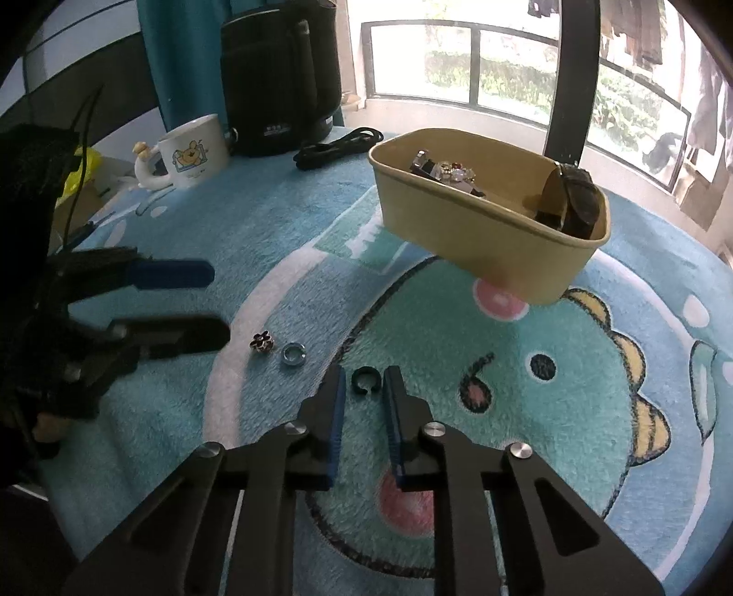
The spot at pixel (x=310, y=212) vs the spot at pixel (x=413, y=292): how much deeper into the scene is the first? 6.3 cm
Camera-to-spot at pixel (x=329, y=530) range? 8.4 cm
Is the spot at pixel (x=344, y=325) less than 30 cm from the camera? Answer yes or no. yes
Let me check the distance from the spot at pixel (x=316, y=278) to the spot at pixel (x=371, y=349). 6.1 cm
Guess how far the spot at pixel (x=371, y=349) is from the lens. 13.8 cm
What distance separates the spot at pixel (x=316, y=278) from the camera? 17.3 cm
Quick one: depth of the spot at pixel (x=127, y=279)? 12.4 cm
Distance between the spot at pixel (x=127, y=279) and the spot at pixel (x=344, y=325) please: 13.6 cm
